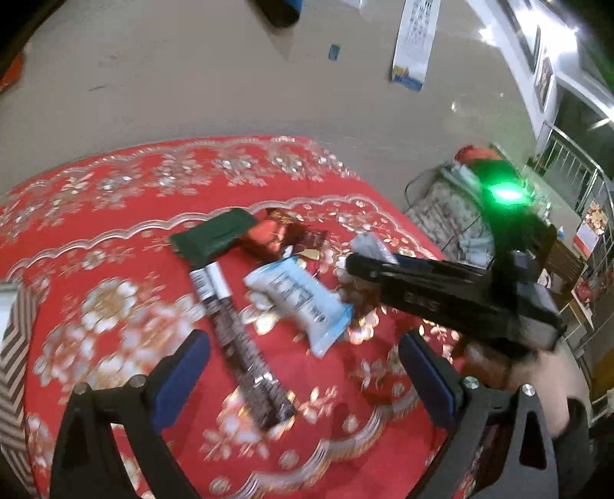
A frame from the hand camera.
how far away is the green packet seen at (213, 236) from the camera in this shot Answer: 215 millimeters.
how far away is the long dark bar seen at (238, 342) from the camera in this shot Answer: 152 millimeters.
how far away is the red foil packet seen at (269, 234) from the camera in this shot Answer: 216 millimeters.
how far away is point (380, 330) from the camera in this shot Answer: 197 millimeters.
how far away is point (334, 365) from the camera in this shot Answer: 165 millimeters.
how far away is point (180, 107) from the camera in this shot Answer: 380 millimeters.
